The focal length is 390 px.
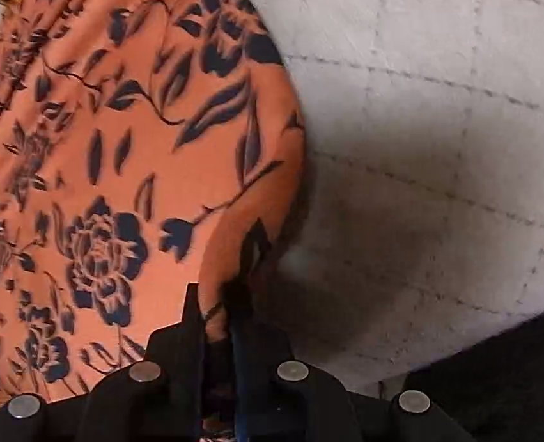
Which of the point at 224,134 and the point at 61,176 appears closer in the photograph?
the point at 224,134

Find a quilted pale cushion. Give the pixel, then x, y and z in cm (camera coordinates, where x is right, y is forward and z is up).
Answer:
(493, 27), at (7.2, 9.9, 5.8)

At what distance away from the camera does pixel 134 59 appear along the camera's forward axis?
0.185m

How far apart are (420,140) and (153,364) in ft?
0.328

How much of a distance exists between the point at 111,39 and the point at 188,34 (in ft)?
0.222

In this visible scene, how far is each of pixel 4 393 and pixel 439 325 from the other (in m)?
0.371

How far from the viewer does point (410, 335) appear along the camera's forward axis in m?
0.121

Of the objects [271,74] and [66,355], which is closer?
[271,74]

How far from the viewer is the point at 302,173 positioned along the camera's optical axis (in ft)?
0.444

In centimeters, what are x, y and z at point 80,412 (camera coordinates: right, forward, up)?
(-3.8, 6.9, -4.1)

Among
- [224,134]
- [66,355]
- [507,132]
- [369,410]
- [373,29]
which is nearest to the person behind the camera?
[369,410]

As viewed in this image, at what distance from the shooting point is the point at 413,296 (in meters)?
0.121

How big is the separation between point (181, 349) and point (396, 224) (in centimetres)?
7.6

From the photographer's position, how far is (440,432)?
0.207 feet

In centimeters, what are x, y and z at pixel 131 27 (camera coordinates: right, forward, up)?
(-7.6, 19.0, 10.7)

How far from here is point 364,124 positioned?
5.08 inches

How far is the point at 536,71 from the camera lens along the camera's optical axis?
0.094 meters

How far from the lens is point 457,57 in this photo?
0.109 meters
